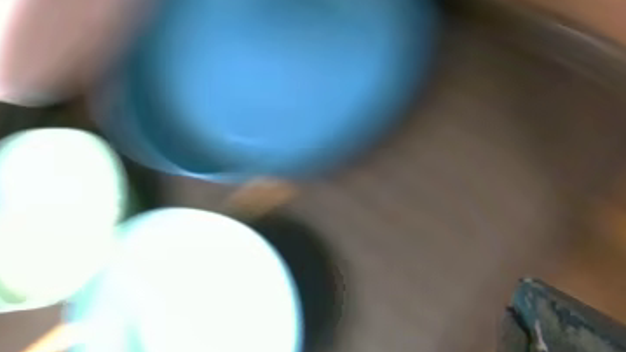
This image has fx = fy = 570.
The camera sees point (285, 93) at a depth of 0.377 m.
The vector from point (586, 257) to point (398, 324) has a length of 0.095 m.
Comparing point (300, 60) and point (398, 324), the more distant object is point (300, 60).
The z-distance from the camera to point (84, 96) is 0.427 m.
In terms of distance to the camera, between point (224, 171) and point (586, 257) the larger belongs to point (224, 171).
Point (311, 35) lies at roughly 0.387 m from the camera.
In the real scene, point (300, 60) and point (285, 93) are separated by 0.026 m, point to point.
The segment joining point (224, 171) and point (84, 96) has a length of 0.157 m.
